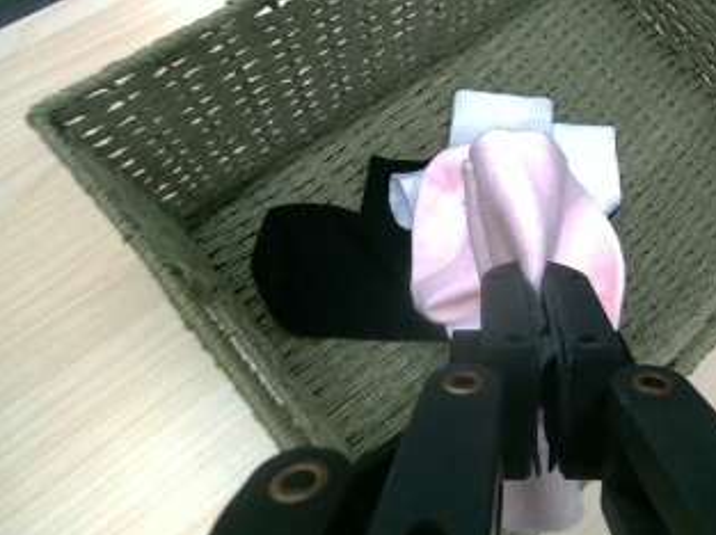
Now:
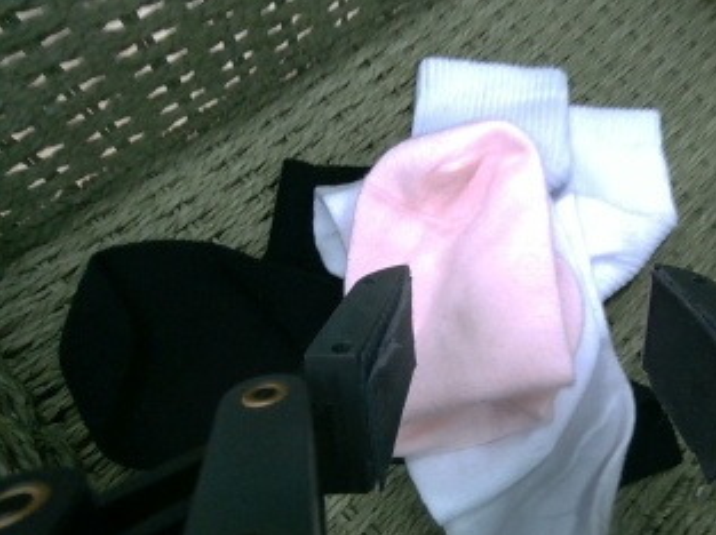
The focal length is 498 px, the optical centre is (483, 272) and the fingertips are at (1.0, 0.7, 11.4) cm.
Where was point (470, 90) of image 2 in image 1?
[487, 112]
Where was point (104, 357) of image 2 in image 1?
[274, 269]
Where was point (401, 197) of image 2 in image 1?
[445, 181]
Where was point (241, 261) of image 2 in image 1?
[351, 218]
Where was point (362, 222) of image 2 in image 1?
[423, 196]
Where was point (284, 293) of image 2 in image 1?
[376, 235]
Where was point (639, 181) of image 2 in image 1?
[598, 175]
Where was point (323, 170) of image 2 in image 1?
[394, 162]
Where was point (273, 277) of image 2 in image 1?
[369, 227]
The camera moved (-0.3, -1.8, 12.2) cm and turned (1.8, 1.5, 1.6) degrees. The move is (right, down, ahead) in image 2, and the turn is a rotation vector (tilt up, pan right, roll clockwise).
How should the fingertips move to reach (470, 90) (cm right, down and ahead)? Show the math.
In image 1: (487, 112)
Lens distortion: small
Without the rotation = (487, 112) rotated by (-1.8, -1.5, -1.6) degrees = (470, 129)
Shift in y = 129 - 90 = 39 px
Pixels from centre = 129 - 272 = -143 px
Depth = (focal length * move down - pixels from centre * move ahead) / shift = (498 * (-1.8) - (-143) * 12.2) / 39 = (-896.4 - (-1744.6)) / 39 = 848.2 / 39 = 21.7 cm
Right of the camera = (x - centre x) * depth / focal length = (470 - 483) * 21.7 / 498 = -0.6 cm
Down from the camera = (y - centre y) * depth / focal length = (90 - 272) * 21.7 / 498 = -7.9 cm
Offset = (right, down, depth) - fingertips = (-0.6, -7.9, 21.7) - (1.0, 0.7, 11.4) = (-1.6, -8.6, 10.3) cm
Between the fingers? no
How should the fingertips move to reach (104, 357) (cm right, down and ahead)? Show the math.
In image 1: (274, 269)
Lens distortion: small
Without the rotation = (274, 269) rotated by (-1.8, -1.5, -1.6) degrees = (259, 291)
Shift in x = 259 - 104 = 155 px
Pixels from centre = 259 - 483 = -224 px
Depth = (focal length * move right - pixels from centre * move ahead) / shift = (498 * (-0.3) - (-224) * 12.2) / 155 = (-149.4 - (-2732.8)) / 155 = 2583.4 / 155 = 16.7 cm
Right of the camera ~ -12.9 cm
Down from the camera ~ 2.9 cm
Offset = (right, down, depth) - fingertips = (-12.9, 2.9, 16.7) - (1.0, 0.7, 11.4) = (-13.9, 2.2, 5.3) cm
Between the fingers? no
